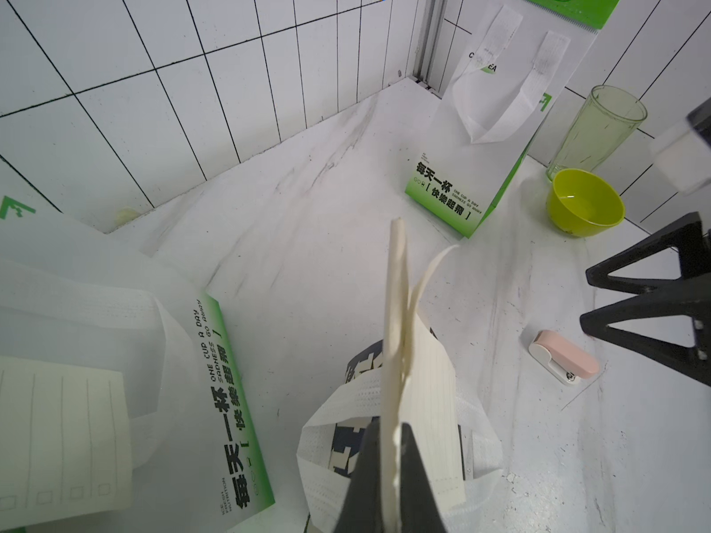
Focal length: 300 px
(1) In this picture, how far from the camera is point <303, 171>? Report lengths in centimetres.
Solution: About 47.0 cm from the camera.
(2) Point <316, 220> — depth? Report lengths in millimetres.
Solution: Estimated at 423 mm.
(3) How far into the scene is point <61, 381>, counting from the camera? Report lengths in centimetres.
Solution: I'd estimate 15.3 cm.
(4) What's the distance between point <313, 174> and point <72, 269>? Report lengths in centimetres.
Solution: My estimate is 32.4 cm.
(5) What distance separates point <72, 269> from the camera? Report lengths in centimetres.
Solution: It's about 19.0 cm away.
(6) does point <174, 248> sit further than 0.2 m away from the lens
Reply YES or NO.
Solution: YES.
